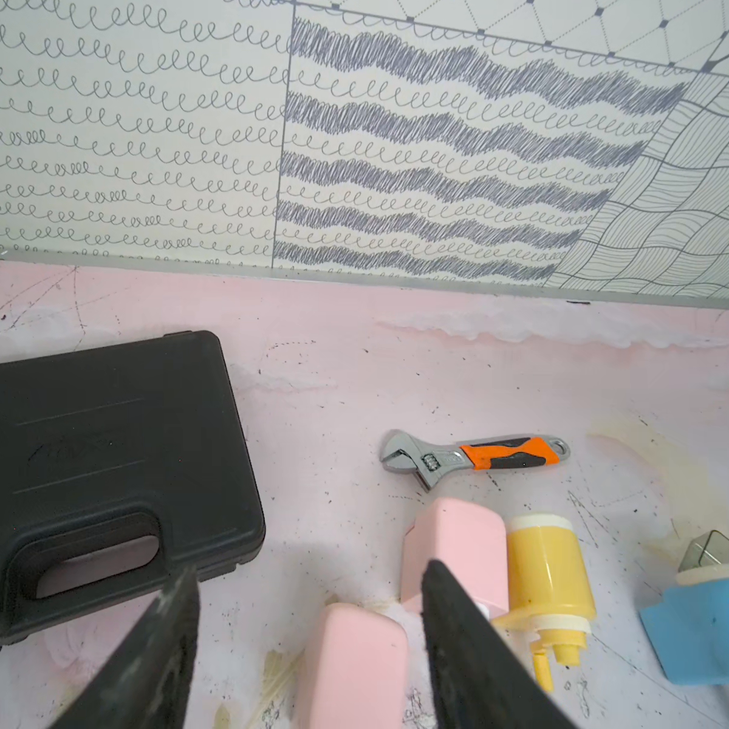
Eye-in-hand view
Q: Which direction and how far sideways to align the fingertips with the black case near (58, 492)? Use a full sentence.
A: Measured sideways from the fingers, the position of the black case near (58, 492) is 17.1 centimeters to the left.
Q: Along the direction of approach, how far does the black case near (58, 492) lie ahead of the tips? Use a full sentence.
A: Looking down the gripper's axis, the fingertips are behind the black case near (58, 492) by 14.5 centimeters.
